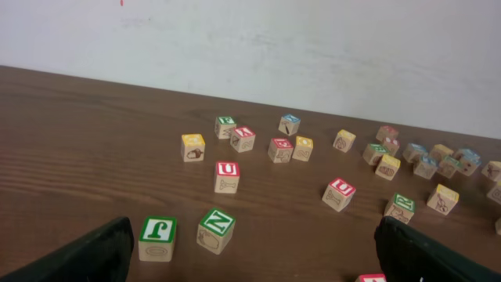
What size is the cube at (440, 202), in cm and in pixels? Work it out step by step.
True span ≈ 4.0 cm
Edge pixels: (437, 211), (448, 188)
Span in pixels = √((448 - 437)² + (211 - 188)²) = 25 px
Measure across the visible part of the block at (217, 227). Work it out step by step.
True span ≈ 4.2 cm
Edge pixels: (205, 248), (226, 213)
Span in pixels = √((226 - 205)² + (248 - 213)²) = 41 px
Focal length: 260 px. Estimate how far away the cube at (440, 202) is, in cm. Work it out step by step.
Distance from the camera = focal length · true span / span in pixels = 260 · 4.0 / 25 = 41.6 cm
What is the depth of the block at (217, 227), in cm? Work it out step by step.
Distance from the camera = focal length · true span / span in pixels = 260 · 4.2 / 41 = 26.6 cm
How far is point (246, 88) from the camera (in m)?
0.609
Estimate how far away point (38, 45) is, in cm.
52.3
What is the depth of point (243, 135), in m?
0.423
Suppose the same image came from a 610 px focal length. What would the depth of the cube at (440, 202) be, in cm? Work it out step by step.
Distance from the camera = focal length · true span / span in pixels = 610 · 4.0 / 25 = 97.6 cm
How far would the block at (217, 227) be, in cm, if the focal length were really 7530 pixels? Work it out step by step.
Distance from the camera = focal length · true span / span in pixels = 7530 · 4.2 / 41 = 771.4 cm
